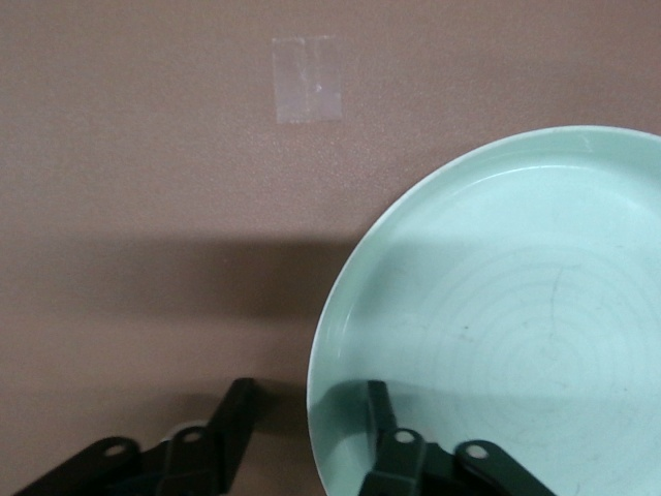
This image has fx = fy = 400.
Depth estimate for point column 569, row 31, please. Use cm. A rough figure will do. approximately 14 centimeters
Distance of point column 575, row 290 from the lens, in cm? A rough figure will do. approximately 15 centimeters
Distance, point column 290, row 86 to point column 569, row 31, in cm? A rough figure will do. approximately 10 centimeters
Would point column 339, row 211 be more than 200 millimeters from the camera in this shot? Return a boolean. false
